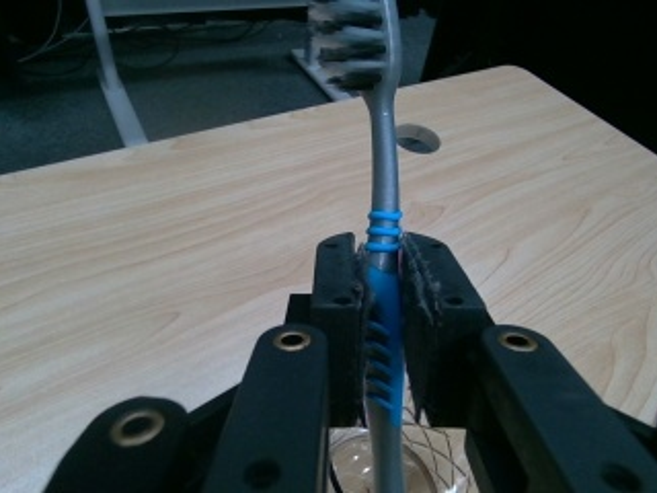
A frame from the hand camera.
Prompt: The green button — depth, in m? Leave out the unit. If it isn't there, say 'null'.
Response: null

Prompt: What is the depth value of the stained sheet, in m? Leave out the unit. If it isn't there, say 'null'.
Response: null

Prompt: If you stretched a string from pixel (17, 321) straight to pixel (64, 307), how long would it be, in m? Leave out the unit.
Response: 0.025

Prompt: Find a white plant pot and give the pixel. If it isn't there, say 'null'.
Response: null

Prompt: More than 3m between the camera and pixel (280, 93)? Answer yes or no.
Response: No.

